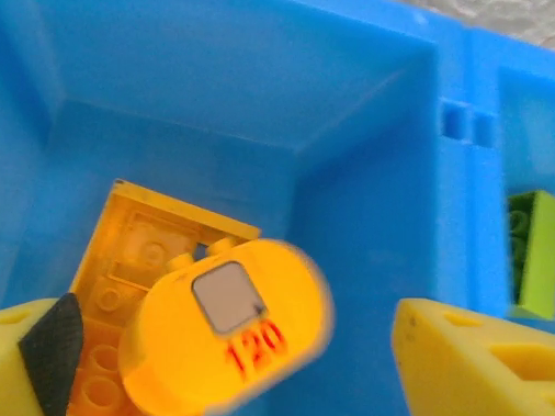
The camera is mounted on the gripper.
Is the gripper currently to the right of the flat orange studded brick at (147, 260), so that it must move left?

yes

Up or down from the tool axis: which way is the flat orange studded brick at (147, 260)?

down

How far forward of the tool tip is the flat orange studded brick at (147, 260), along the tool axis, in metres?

about 0.075 m

